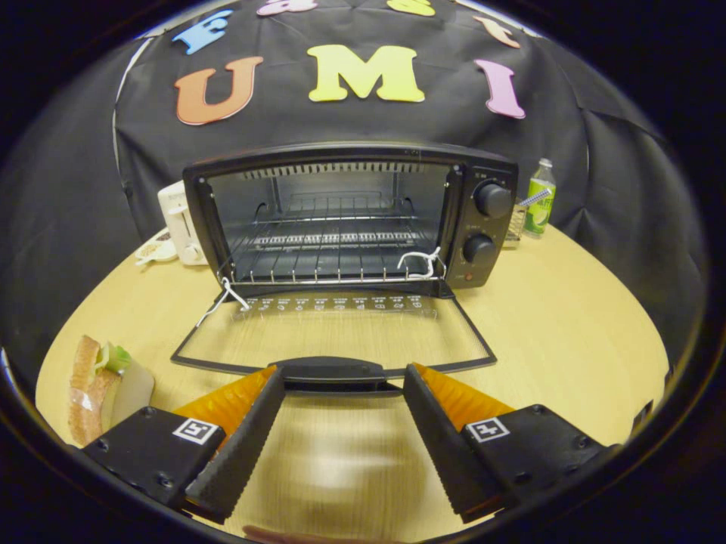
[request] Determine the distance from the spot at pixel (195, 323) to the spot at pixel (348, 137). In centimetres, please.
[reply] 66.5 cm
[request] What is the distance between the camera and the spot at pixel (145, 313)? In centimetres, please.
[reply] 22.1 cm
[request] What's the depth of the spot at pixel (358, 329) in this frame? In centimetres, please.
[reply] 23.4 cm
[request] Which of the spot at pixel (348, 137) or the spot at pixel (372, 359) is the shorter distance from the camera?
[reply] the spot at pixel (372, 359)
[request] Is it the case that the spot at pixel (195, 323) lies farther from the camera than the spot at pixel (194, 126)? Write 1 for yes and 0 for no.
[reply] 0
